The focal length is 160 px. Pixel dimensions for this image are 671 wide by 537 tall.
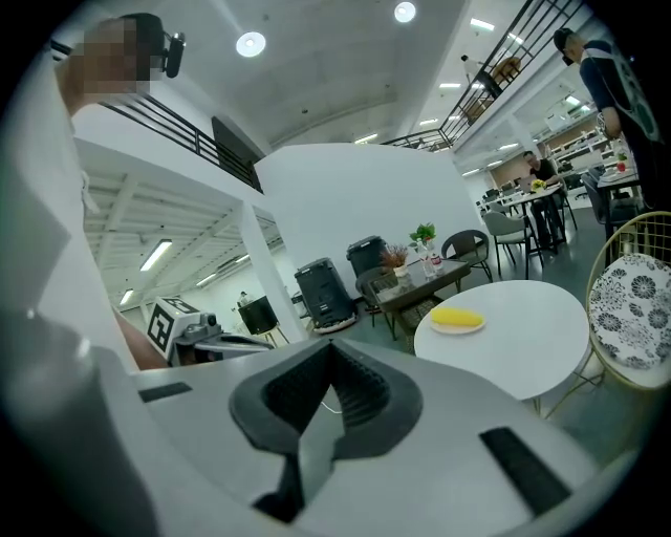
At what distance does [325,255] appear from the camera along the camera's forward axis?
114.11 inches

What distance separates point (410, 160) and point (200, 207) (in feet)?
12.665

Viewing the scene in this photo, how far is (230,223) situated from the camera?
2.730m

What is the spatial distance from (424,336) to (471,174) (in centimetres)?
596.0

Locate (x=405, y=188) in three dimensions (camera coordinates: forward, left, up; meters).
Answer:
(2.667, -1.314, 1.421)

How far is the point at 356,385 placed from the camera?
7.1cm

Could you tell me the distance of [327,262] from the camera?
240.8 centimetres

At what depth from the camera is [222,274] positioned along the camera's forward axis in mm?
4539

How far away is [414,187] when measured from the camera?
104.23 inches

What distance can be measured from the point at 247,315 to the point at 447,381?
2878 millimetres

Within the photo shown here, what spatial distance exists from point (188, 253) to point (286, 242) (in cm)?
247.7

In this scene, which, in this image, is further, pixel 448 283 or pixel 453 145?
pixel 453 145

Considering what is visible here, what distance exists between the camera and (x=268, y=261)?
7.596 feet

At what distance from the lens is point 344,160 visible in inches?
109.66

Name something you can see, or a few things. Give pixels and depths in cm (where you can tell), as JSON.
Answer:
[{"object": "corn cob", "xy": [457, 317], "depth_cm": 38.8}, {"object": "table", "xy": [524, 336]}]

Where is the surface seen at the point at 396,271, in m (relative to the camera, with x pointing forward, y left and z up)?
(1.209, -0.490, -0.055)

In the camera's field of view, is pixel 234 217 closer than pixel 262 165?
Yes

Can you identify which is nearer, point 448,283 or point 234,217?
point 448,283
